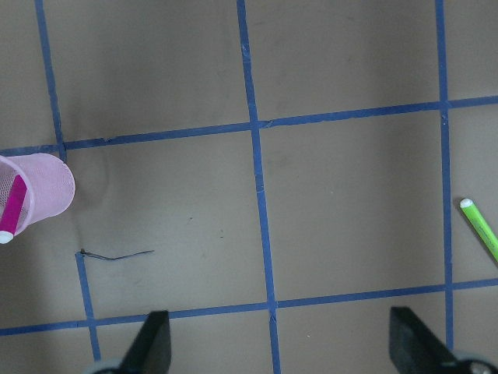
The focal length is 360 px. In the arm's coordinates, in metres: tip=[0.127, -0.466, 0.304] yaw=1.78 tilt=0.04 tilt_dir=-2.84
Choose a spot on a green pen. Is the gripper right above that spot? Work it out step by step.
Green pen: at (468, 206)
Spot straight below the gripper: (261, 214)
Error right in the picture ~ 0.260 m
Error up in the picture ~ 0.006 m
Picture right, in the arm's axes = (cos(yaw), sin(yaw)) = (cos(1.78), sin(1.78)) = (-0.208, 0.978)
Picture up, in the arm's axes = (-sin(yaw), cos(yaw)) = (-0.978, -0.208)
Move = error right * picture right + error up * picture up = 0.260 * (-0.208, 0.978) + 0.006 * (-0.978, -0.208) = (-0.060, 0.253) m
New position = tip + move = (0.127, -0.466) + (-0.060, 0.253) = (0.067, -0.213) m
Distance to move = sqrt((-0.060)**2 + 0.253**2) = 0.260 m
Lined up (within 0.02 m)? 0.260 >= 0.02, so no
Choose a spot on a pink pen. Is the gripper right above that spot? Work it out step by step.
Pink pen: at (11, 213)
Spot straight below the gripper: (261, 214)
Error right in the picture ~ -0.253 m
Error up in the picture ~ 0.023 m
Picture right, in the arm's axes = (cos(yaw), sin(yaw)) = (cos(1.78), sin(1.78)) = (-0.208, 0.978)
Picture up, in the arm's axes = (-sin(yaw), cos(yaw)) = (-0.978, -0.208)
Move = error right * picture right + error up * picture up = -0.253 * (-0.208, 0.978) + 0.023 * (-0.978, -0.208) = (0.030, -0.252) m
New position = tip + move = (0.127, -0.466) + (0.030, -0.252) = (0.157, -0.718) m
Distance to move = sqrt(0.030**2 + (-0.252)**2) = 0.254 m
Lined up (within 0.02 m)? 0.254 >= 0.02, so no
